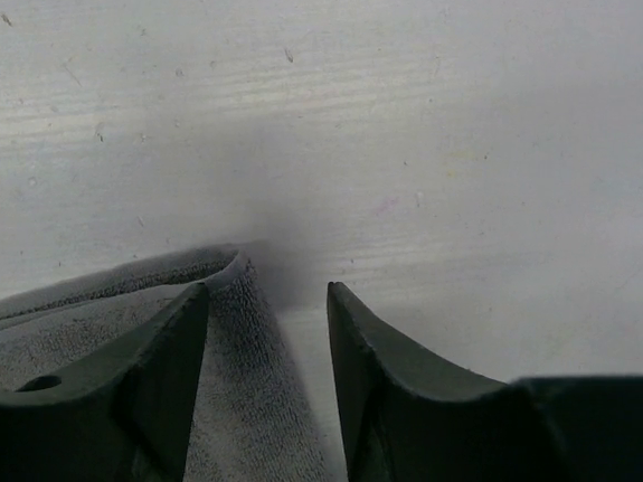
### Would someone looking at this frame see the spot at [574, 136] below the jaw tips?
no

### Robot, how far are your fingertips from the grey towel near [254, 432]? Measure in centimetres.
approx. 8.5 centimetres

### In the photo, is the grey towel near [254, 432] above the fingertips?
no

